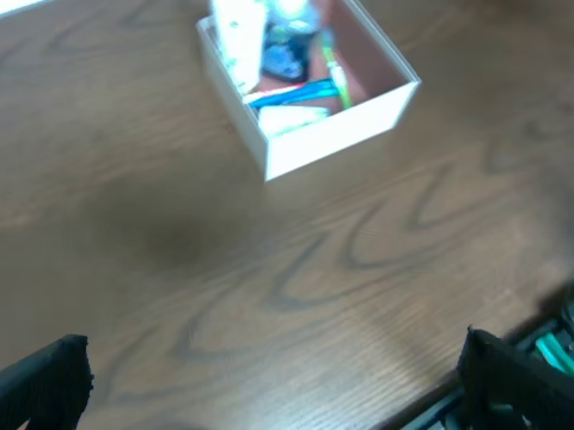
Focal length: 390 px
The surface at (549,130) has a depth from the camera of 55.0 centimetres.
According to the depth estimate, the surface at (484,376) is 8.7 centimetres from the camera.
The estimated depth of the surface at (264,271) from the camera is 43.9 centimetres.
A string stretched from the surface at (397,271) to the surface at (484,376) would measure 37.7 centimetres.
